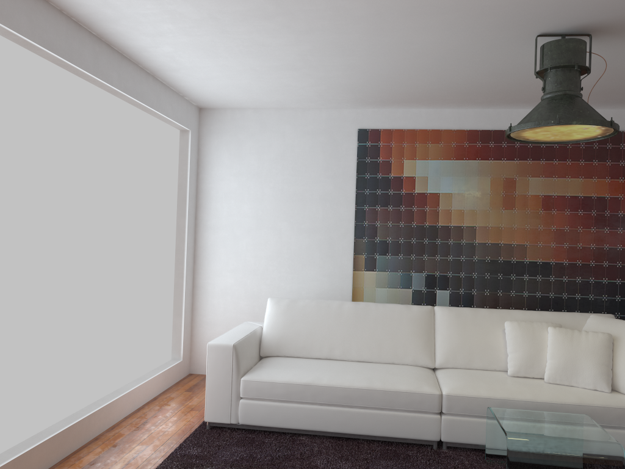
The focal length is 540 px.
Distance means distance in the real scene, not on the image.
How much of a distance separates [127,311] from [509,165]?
14.5 ft

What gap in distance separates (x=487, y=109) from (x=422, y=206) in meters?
1.02

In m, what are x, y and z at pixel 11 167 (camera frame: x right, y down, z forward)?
(-3.34, -0.75, 6.00)

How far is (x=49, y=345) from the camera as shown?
5.90 metres

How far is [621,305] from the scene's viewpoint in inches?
180

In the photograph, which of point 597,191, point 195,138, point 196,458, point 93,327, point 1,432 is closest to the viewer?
point 196,458

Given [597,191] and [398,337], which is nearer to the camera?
[398,337]

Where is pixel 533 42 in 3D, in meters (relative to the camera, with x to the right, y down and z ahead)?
(1.29, -1.12, 3.16)

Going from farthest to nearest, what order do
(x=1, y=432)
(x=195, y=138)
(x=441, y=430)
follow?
(x=1, y=432)
(x=195, y=138)
(x=441, y=430)

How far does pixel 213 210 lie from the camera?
5.09m

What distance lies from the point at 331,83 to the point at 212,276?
2.12 m

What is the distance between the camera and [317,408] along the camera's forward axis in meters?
3.49

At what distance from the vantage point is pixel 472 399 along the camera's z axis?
11.0 feet

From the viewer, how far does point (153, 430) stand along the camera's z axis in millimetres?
3612

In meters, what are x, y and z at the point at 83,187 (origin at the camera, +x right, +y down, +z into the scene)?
(-2.66, -0.55, 6.31)

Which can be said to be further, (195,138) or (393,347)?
(195,138)

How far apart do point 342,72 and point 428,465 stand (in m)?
2.64

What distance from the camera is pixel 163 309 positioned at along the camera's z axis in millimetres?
6354

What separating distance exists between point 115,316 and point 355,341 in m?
3.40

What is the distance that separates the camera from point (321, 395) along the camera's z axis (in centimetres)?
349

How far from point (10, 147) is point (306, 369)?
14.5ft

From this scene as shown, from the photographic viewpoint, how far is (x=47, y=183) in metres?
6.18

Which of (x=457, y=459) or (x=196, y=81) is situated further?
(x=196, y=81)
